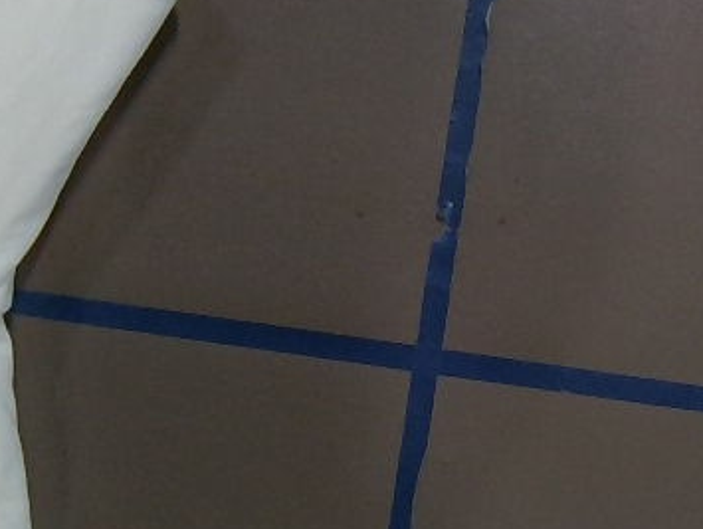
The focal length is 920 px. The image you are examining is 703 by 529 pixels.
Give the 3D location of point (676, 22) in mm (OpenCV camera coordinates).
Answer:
(125, -93, 348)

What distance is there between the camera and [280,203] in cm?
35.7

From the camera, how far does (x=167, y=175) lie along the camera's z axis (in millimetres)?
362

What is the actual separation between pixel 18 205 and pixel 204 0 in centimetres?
10.5

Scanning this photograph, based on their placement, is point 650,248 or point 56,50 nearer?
point 650,248

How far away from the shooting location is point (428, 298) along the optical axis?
1.147 ft

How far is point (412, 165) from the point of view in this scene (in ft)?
1.160

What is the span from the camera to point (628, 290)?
343 mm

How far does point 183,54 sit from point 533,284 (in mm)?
161

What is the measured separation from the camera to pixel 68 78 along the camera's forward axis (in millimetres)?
362

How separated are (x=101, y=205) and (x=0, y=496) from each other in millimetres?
115

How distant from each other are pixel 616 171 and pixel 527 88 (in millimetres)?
47

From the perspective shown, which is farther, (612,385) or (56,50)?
(56,50)

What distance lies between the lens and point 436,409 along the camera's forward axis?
0.347m

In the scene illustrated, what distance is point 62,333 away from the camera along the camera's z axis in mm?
362

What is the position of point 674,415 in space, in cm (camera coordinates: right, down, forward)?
(12.3, 5.7, 33.9)

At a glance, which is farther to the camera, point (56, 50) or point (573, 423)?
point (56, 50)

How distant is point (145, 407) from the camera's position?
0.356 metres

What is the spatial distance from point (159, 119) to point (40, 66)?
0.162ft

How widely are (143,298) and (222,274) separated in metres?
0.032

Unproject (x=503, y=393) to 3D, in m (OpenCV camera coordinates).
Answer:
(0.058, 0.049, 0.345)
